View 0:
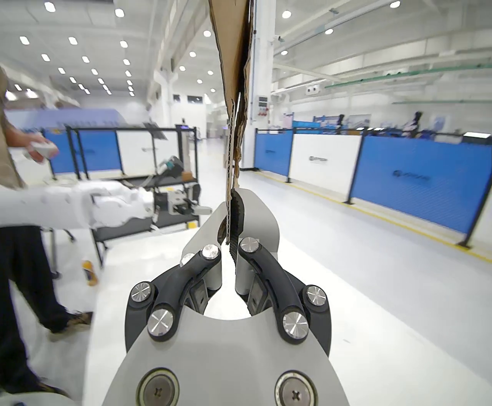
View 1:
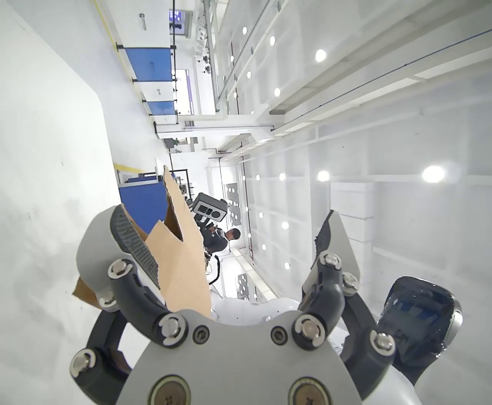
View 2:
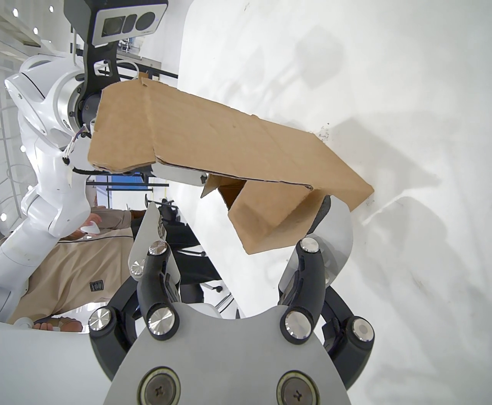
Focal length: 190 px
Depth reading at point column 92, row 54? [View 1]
Approx. 218.9 cm
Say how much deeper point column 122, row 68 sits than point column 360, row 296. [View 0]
Approx. 448.6 cm
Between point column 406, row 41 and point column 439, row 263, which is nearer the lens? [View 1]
Point column 406, row 41
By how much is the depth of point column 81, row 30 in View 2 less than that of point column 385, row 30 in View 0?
296.6 cm
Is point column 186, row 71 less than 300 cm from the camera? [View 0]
No
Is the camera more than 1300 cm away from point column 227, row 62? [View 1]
No
